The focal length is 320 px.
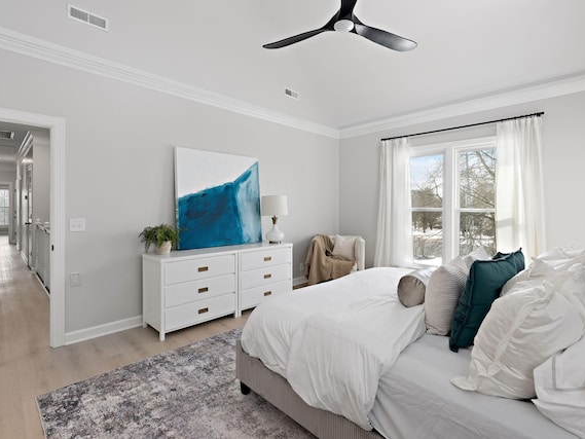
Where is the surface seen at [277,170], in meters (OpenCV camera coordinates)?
(-0.23, -0.74, 4.74)

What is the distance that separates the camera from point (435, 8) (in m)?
3.13

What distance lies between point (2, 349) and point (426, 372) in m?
3.48

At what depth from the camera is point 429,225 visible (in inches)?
180

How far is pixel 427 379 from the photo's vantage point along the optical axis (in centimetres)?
129

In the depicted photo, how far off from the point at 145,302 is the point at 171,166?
1.50 meters

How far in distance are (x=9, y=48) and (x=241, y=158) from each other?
7.74ft

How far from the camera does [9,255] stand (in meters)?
7.37

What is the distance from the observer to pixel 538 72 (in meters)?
3.40

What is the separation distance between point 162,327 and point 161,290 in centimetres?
36

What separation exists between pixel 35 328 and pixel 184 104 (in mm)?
2847

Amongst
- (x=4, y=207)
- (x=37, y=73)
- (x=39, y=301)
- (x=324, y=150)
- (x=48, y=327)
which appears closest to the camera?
(x=37, y=73)

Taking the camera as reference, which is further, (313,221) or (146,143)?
(313,221)

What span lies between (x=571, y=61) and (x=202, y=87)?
3.92 meters

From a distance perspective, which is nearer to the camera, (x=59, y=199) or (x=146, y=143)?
(x=59, y=199)

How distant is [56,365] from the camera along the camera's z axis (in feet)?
8.32

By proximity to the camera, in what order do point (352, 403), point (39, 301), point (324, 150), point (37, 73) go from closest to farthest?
point (352, 403)
point (37, 73)
point (39, 301)
point (324, 150)

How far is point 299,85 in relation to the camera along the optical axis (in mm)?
4598

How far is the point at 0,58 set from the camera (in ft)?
8.39

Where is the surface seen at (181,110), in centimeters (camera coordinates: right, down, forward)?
(-127, -125, 363)

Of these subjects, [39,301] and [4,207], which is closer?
[39,301]

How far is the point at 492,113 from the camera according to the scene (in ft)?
12.8

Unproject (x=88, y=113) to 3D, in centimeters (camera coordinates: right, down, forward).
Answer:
(-192, -100, 299)
